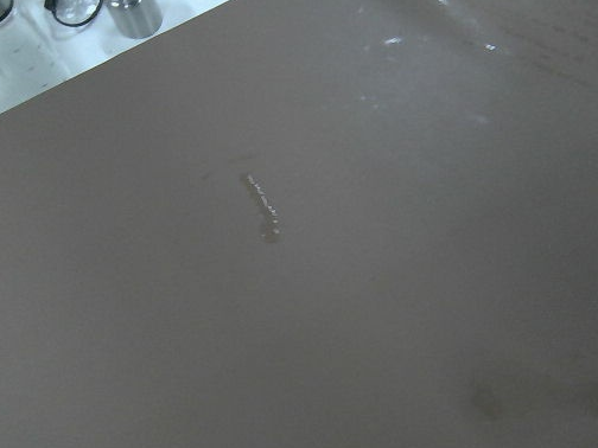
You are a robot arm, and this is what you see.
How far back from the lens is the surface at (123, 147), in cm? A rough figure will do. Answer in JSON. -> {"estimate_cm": 48}
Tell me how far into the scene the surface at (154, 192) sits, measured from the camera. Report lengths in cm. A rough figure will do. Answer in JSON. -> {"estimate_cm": 46}
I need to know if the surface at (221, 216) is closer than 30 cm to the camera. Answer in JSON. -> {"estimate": false}
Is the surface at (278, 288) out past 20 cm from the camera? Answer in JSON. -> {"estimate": true}
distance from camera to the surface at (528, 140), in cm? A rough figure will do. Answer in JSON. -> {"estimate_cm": 47}
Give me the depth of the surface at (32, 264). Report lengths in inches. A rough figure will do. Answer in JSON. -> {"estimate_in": 17}
